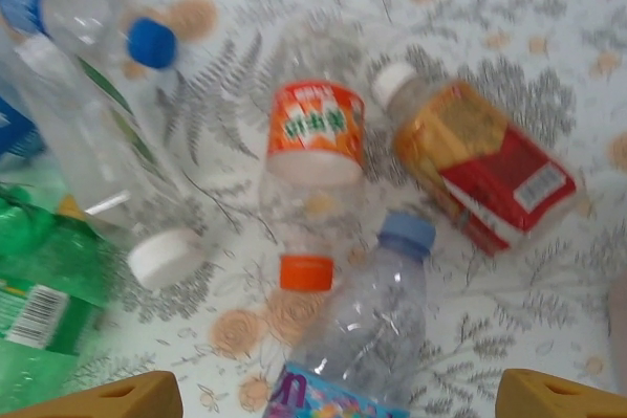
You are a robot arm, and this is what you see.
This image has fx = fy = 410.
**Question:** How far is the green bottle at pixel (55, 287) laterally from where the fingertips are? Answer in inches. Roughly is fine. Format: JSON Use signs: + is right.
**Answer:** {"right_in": -6}

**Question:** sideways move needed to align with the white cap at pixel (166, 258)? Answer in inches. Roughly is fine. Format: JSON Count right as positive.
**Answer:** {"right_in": -4}

